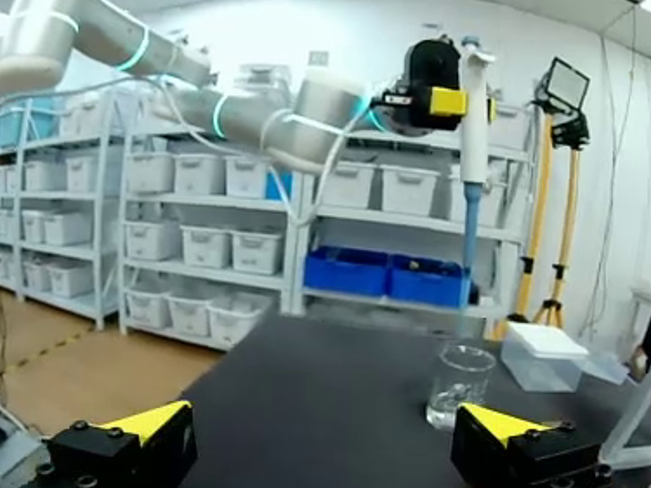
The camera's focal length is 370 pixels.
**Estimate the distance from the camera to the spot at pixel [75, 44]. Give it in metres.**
0.41 m

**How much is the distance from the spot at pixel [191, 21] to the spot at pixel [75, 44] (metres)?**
2.61 m

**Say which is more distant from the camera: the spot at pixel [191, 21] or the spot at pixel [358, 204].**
the spot at pixel [191, 21]

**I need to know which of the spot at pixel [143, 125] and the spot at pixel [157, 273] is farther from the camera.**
the spot at pixel [157, 273]

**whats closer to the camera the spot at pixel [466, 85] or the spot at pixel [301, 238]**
the spot at pixel [466, 85]

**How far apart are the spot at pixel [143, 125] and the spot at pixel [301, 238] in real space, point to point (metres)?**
1.28 m

